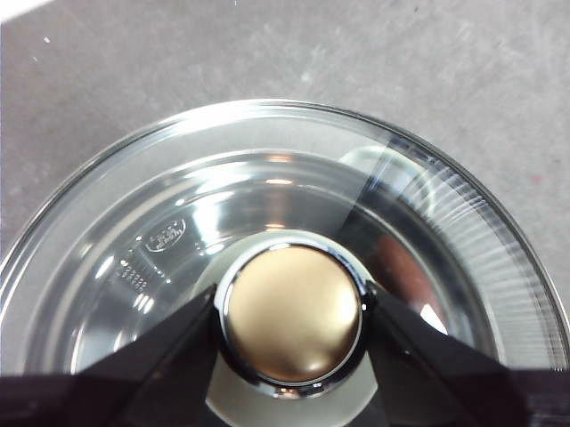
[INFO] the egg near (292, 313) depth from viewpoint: 4 inches
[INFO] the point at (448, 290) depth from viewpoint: 8 inches
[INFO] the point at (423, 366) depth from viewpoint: 3 inches
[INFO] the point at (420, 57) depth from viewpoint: 19 inches
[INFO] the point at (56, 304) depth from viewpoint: 7 inches
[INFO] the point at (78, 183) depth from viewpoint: 7 inches
